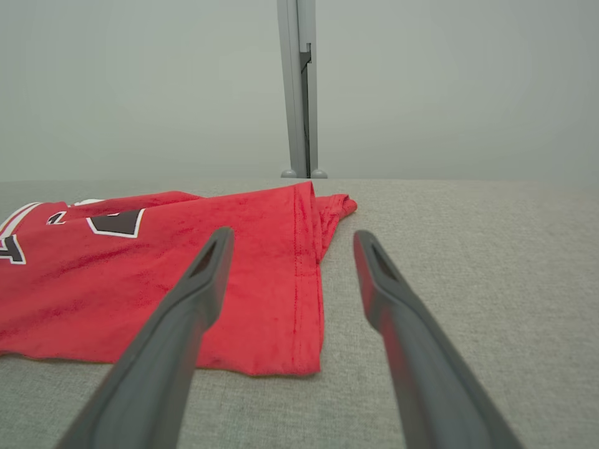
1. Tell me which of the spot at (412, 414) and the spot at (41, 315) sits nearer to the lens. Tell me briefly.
The spot at (412, 414), I think.
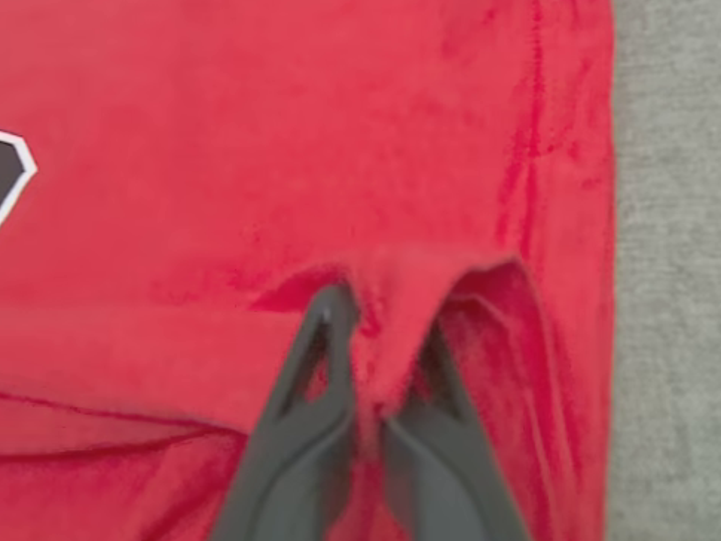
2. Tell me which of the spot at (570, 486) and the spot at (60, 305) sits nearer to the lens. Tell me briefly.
The spot at (570, 486), I think.
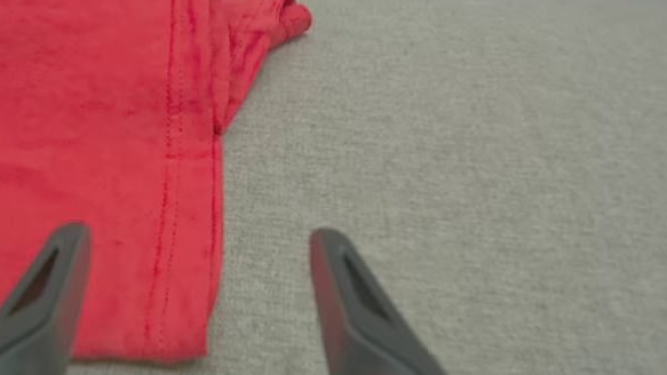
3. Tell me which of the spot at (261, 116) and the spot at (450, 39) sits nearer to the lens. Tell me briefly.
The spot at (261, 116), I think.
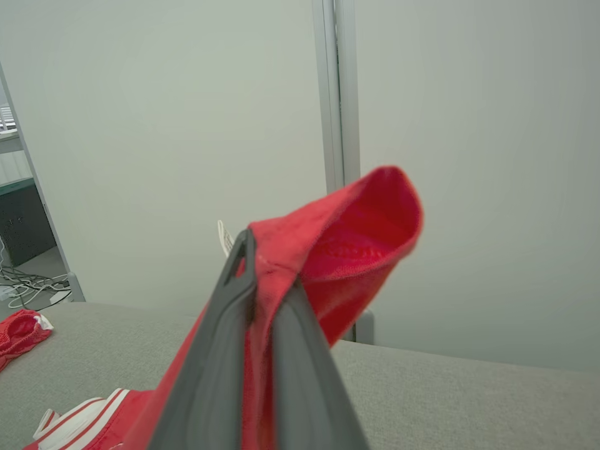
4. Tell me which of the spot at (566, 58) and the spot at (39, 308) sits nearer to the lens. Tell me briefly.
The spot at (566, 58), I think.
